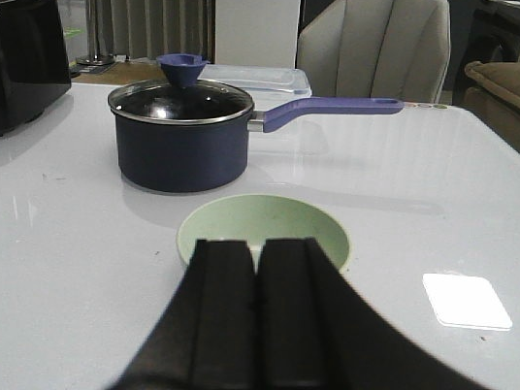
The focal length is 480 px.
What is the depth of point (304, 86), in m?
0.717
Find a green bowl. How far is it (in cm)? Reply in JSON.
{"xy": [263, 227], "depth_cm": 43.4}
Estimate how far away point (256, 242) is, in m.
0.432
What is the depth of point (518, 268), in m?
0.447
